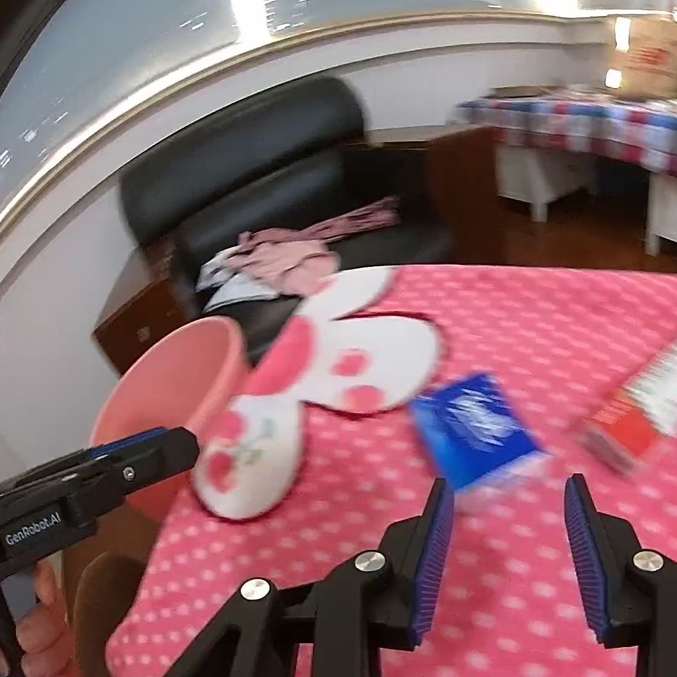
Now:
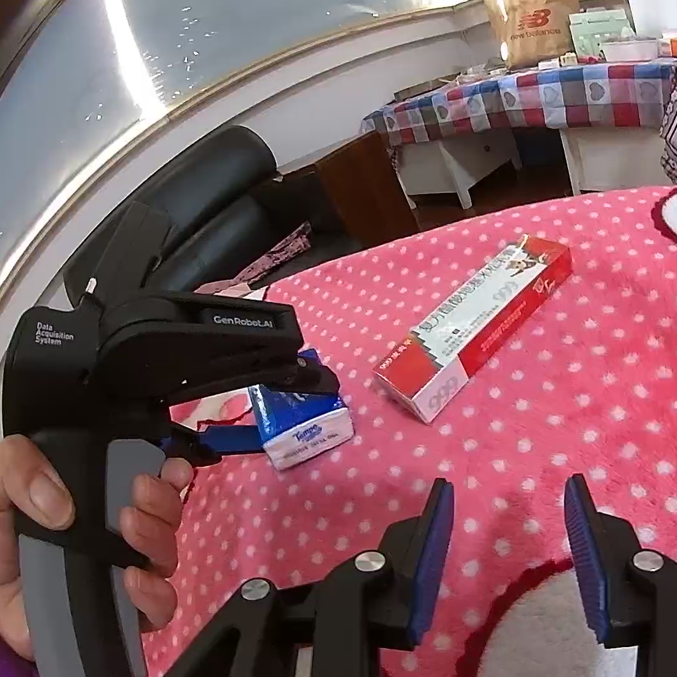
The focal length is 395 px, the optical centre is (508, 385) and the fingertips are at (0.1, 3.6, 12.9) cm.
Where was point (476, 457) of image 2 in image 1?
out of view
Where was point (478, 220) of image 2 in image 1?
[649, 277]
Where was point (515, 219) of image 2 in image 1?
out of view
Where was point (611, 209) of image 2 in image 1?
out of view
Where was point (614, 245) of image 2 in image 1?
out of view
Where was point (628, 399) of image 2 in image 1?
out of view
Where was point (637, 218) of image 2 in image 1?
out of view
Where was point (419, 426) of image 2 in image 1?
[621, 482]
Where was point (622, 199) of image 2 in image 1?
out of view
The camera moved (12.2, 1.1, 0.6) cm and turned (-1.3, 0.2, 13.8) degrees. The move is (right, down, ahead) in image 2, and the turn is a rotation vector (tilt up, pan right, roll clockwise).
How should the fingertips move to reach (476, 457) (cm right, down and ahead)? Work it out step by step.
Match in image 1: out of view, so can't triangulate
Depth ≈ 18.6 cm
Right of the camera = (x - centre x) * depth / focal length = (476 - 508) * 18.6 / 395 = -1.5 cm
Down from the camera = (y - centre y) * depth / focal length = (457 - 385) * 18.6 / 395 = 3.4 cm
Offset = (right, down, depth) - fingertips = (-1.5, 3.4, 18.6) - (0.1, 3.6, 12.9) = (-1.6, -0.2, 5.7) cm
Would closing now pinch that exact spot? no
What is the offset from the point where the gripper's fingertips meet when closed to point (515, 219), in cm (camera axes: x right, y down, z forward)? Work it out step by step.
Match in image 1: out of view, so can't triangulate
Depth ≈ 29.2 cm
Right of the camera ≈ 0.6 cm
Down from the camera ≈ -13.1 cm
Offset = (right, down, depth) - fingertips = (0.6, -13.1, 29.2) - (0.1, 3.6, 12.9) = (0.5, -16.7, 16.3) cm
Would closing now pinch that exact spot? no
